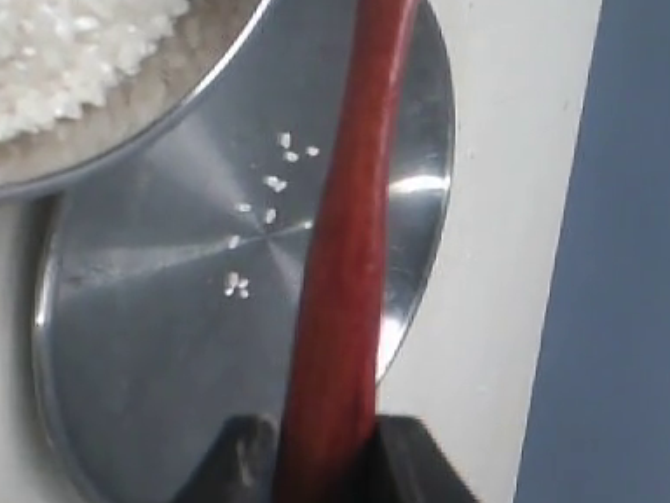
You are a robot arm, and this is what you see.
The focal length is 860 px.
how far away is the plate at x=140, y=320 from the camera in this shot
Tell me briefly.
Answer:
Around 25.1 centimetres.
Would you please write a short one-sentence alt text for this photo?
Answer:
A gripper holds a long-handled utensil over a round metal dish with a few white grains on it, beside a container of more grains.
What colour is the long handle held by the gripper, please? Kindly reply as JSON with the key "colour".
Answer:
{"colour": "red"}
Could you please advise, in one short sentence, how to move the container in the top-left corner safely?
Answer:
Keep it level and move it slowly so that the grains inside don't spill.
